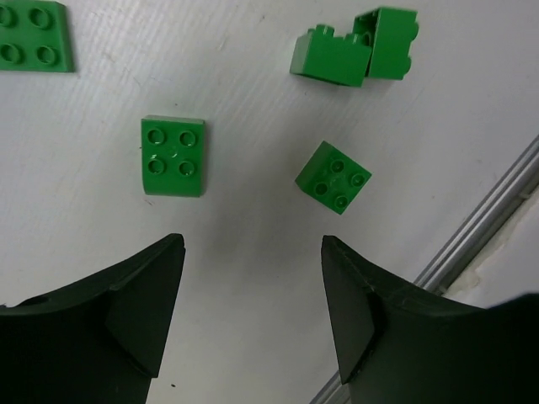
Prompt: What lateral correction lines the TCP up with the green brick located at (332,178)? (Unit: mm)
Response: 46 to the right

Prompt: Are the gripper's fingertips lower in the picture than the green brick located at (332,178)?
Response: yes

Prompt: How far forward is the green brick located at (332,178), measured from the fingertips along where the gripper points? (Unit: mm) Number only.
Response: 54

